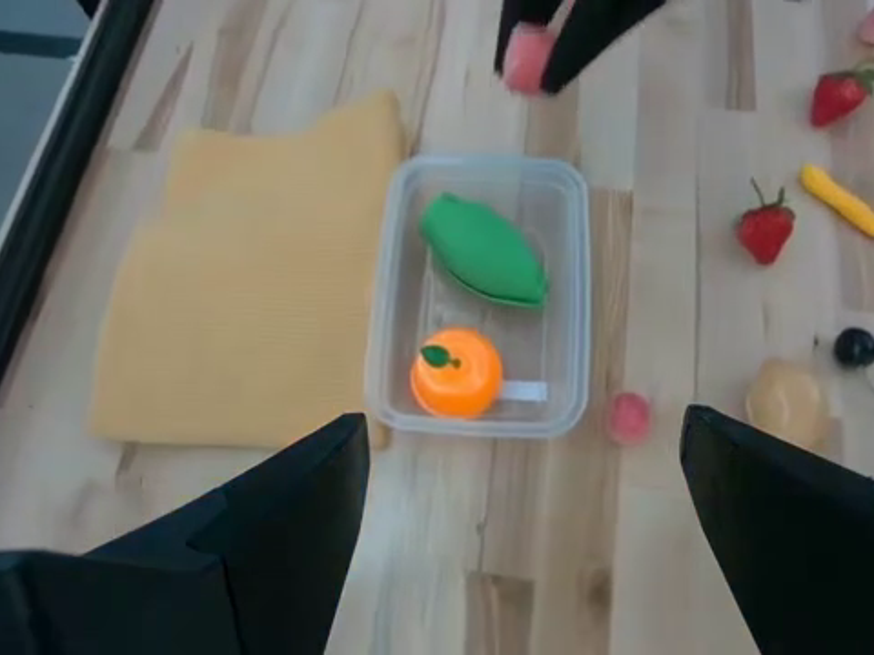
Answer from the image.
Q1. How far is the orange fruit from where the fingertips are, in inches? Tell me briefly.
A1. 8.6 inches, roughly.

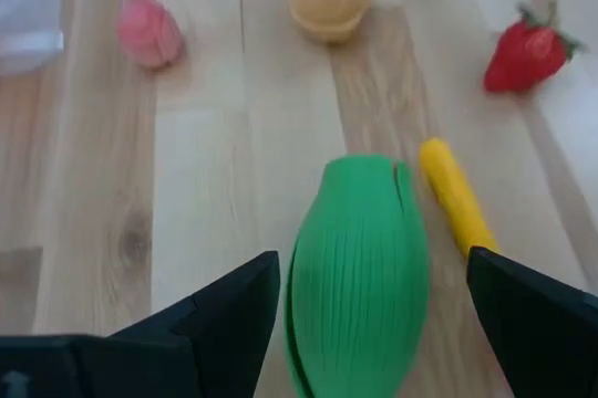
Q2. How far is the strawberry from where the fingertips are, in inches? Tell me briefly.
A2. 5.0 inches, roughly.

